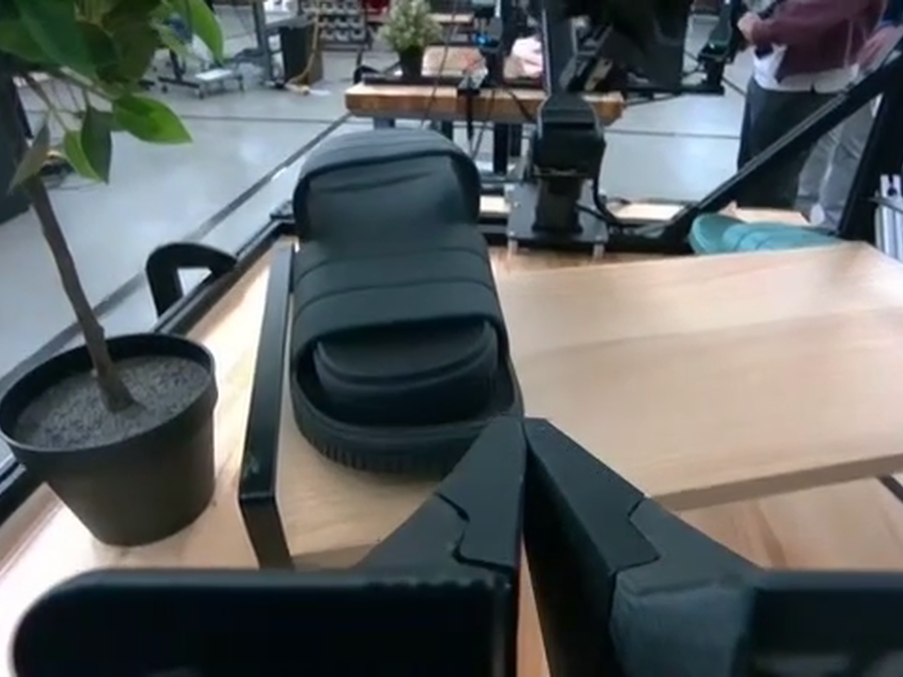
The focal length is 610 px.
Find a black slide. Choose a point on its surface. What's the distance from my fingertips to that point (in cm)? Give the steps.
Where the fingertips would meet: pixel (530, 449), depth ≈ 11.0 cm
Black slide: pixel (401, 365), depth ≈ 22.5 cm
Ahead = object depth - fingertip depth = 22.5 - 11.0 = 11.5 cm
Right of the fingertips ≈ -3.7 cm
Down from the fingertips ≈ -1.1 cm
Distance = sqrt(ahead^2 + right^2 + down^2) = sqrt(11.5^2 + (-3.7)^2 + (-1.1)^2) = 12.1 cm
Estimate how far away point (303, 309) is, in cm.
25.6
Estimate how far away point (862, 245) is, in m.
0.428
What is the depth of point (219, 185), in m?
3.765
